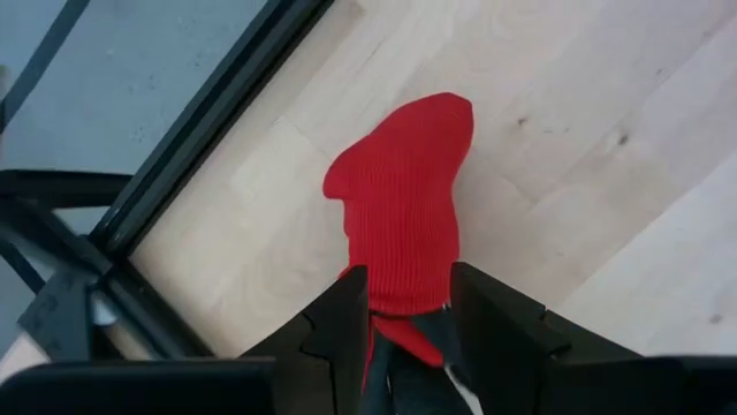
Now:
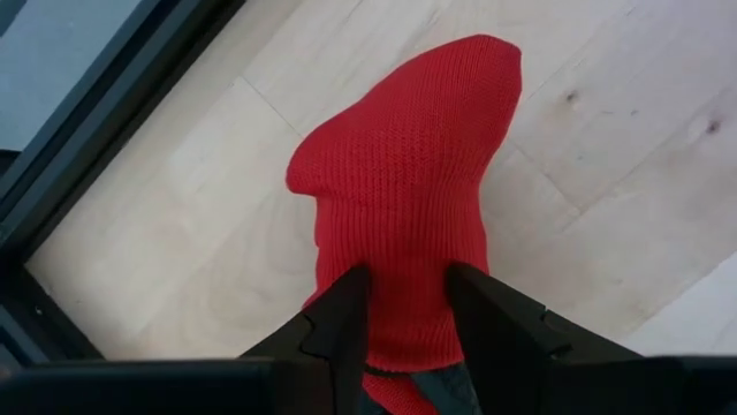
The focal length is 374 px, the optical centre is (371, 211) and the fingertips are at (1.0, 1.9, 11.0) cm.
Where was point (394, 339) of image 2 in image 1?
[396, 290]
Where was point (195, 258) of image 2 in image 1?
[253, 249]
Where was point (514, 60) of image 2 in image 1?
[467, 109]
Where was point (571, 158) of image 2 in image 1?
[524, 164]
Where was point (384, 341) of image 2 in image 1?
[389, 292]
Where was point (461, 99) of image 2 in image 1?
[433, 134]
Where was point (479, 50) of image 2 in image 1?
[445, 102]
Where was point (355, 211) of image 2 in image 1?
[368, 207]
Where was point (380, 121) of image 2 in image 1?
[384, 150]
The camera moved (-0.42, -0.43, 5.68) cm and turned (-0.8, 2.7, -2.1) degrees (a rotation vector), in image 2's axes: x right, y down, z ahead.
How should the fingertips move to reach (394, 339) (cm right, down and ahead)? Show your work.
Match in image 1: (396, 290)
Lens distortion: small
Corrected for the turn = (396, 290) rotated by (0.8, -2.7, 2.1) degrees = (375, 285)
Shift in y = 285 - 339 = -54 px
Pixels from centre = 285 - 211 = 74 px
Depth = (focal length * move down - pixels from centre * move ahead) / shift = (374 * (-0.43) - 74 * 5.68) / (-54) = (-160.82 - 420.32) / (-54) = -581.14 / (-54) = 10.8 cm
Right of the camera = (x - centre x) * depth / focal length = (394 - 371) * 10.8 / 374 = 0.7 cm
Down from the camera = (y - centre y) * depth / focal length = (339 - 211) * 10.8 / 374 = 3.7 cm
From the fingertips = (right, down, depth) - fingertips = (0.7, 3.7, 10.8) - (1.0, 1.9, 11.0) = (-0.3, 1.8, -0.2) cm
Between the fingers? maybe
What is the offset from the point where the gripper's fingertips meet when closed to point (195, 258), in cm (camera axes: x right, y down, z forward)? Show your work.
Match in image 1: (253, 249)
Lens distortion: small
Corrected for the turn = (253, 249) rotated by (0.8, -2.7, 2.1) degrees = (232, 240)
Shift in x = 232 - 195 = 37 px
Pixels from centre = 232 - 371 = -139 px
Depth = (focal length * move right - pixels from centre * move ahead) / shift = (374 * (-0.42) - (-139) * 5.68) / 37 = (-157.08 - (-789.52)) / 37 = 632.44 / 37 = 17.1 cm
Right of the camera = (x - centre x) * depth / focal length = (195 - 371) * 17.1 / 374 = -8.0 cm
Down from the camera = (y - centre y) * depth / focal length = (258 - 211) * 17.1 / 374 = 2.1 cm
From the fingertips = (right, down, depth) - fingertips = (-8.0, 2.1, 17.1) - (1.0, 1.9, 11.0) = (-9.0, 0.2, 6.1) cm
Between the fingers? no
